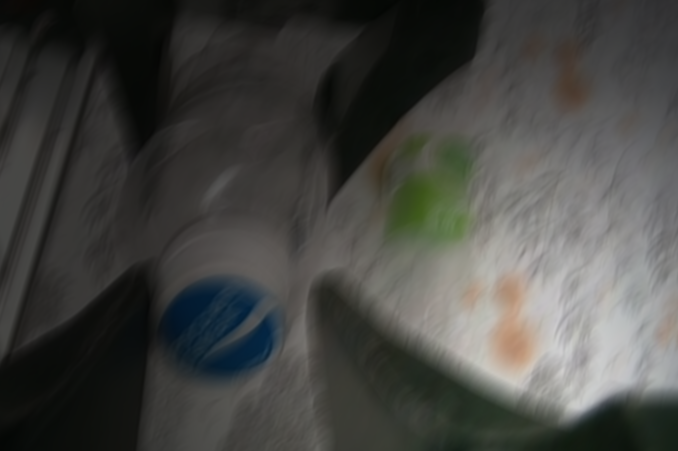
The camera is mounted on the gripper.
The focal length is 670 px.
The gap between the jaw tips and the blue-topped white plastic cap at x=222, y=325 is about 1.3 cm.
